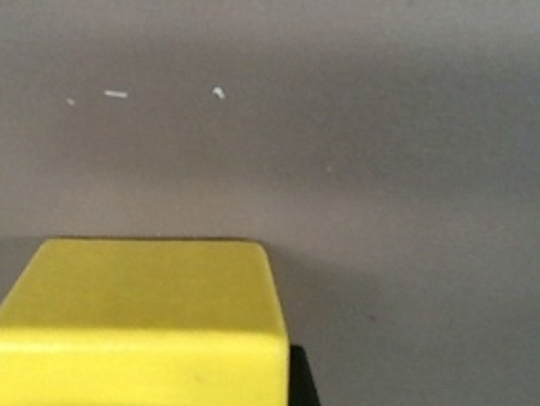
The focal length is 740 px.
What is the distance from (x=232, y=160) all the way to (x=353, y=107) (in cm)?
2.8

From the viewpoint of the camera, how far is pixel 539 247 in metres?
0.174

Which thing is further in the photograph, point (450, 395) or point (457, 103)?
point (450, 395)

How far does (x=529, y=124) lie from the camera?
0.535 feet

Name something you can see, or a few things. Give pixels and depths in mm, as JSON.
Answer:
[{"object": "block", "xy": [129, 391], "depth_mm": 125}]

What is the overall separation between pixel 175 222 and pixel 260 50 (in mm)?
43

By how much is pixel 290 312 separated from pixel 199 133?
0.047m

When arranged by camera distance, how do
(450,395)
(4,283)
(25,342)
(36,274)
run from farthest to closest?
(450,395), (4,283), (36,274), (25,342)

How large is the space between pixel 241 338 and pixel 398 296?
0.059m

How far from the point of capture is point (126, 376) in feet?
0.407

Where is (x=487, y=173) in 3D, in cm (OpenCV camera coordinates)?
(4.7, -0.7, 16.6)

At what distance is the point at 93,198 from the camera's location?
0.159 m

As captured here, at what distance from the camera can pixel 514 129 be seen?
163mm

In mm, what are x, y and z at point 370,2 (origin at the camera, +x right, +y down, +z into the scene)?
(21, -41, 150)

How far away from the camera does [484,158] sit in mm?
165

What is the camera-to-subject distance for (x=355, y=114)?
0.159 m

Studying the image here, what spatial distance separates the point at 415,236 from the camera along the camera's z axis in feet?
0.557

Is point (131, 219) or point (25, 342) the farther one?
point (131, 219)
